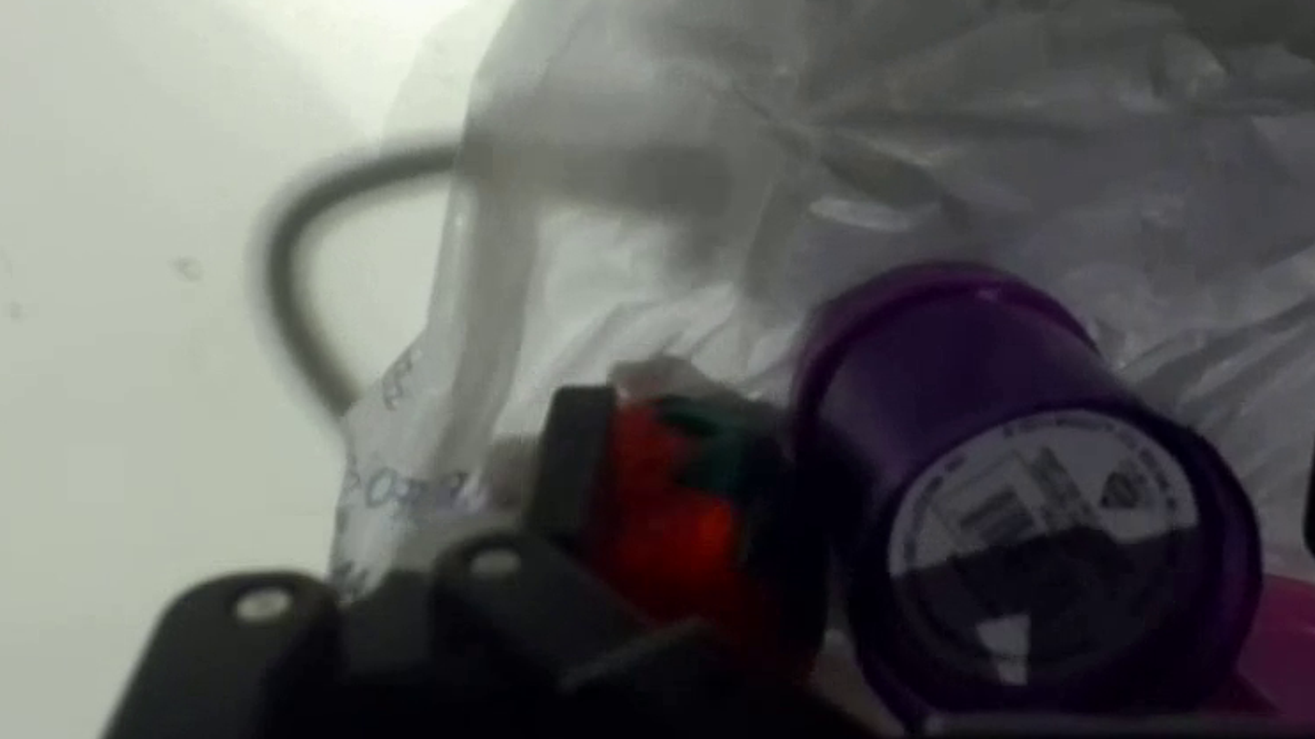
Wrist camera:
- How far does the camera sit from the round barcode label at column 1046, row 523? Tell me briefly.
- Measured from the camera, the round barcode label at column 1046, row 523 is 147 mm away.
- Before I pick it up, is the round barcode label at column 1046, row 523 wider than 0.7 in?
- Yes
